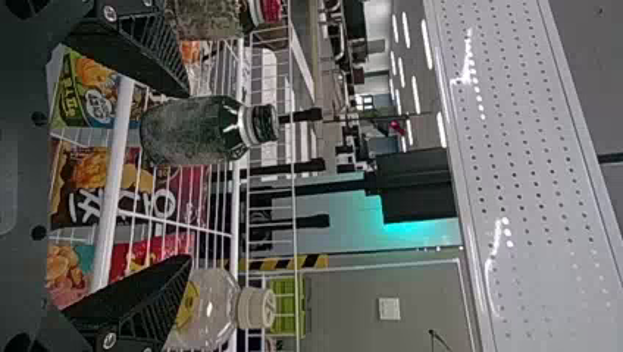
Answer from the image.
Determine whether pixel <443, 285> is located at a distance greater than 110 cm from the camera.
yes
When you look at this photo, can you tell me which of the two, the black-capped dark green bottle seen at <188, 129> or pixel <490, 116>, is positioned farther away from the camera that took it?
pixel <490, 116>
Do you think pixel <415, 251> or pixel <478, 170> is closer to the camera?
pixel <478, 170>
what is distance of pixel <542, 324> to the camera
39.8 cm
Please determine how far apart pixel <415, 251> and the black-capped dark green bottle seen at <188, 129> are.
188.9 cm
